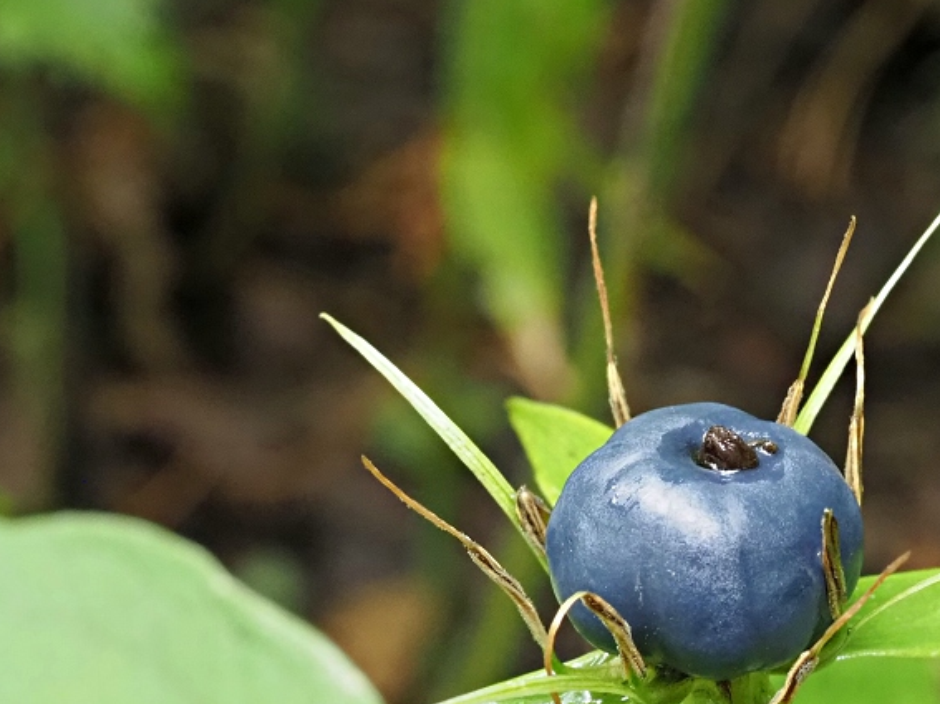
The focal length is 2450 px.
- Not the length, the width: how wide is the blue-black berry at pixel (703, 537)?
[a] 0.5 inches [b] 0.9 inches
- a
